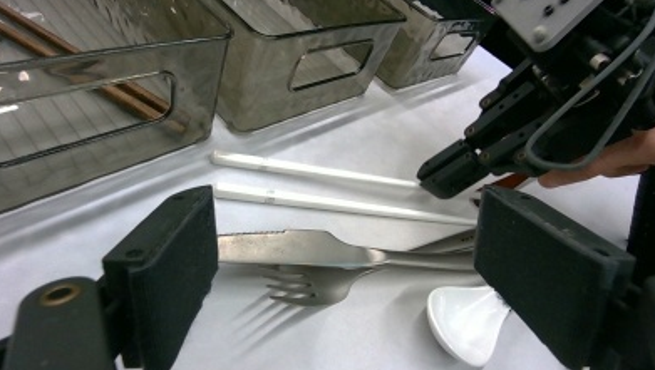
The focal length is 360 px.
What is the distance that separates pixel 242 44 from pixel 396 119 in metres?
0.174

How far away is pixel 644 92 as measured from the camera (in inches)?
6.82

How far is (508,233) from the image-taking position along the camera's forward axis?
0.289 ft

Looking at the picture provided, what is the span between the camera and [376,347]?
18.7 centimetres

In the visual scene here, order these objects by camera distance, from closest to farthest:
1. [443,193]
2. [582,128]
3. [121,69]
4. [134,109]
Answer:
[121,69], [582,128], [134,109], [443,193]

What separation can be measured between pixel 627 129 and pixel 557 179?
0.049 m

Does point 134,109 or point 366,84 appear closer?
point 134,109

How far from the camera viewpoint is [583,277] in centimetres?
6.9

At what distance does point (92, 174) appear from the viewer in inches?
7.23

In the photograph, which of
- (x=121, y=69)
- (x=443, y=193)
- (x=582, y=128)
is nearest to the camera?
(x=121, y=69)

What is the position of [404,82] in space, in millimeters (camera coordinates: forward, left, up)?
(359, -76, 101)

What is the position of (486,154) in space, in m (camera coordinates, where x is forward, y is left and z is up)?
(0.228, -0.099, 0.019)

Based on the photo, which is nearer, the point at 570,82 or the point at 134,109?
the point at 570,82

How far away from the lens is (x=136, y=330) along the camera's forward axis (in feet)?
0.216

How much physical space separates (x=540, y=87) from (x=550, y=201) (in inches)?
6.28

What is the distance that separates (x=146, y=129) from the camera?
188 millimetres

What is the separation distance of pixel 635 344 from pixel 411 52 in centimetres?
31.0

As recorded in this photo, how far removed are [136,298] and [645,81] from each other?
220 mm

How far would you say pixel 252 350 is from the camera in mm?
165

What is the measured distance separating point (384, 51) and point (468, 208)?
14.5 centimetres

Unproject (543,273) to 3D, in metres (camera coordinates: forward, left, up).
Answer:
(0.079, -0.046, -0.019)

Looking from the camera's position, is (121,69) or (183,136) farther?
(183,136)

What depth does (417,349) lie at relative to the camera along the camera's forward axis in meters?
0.195
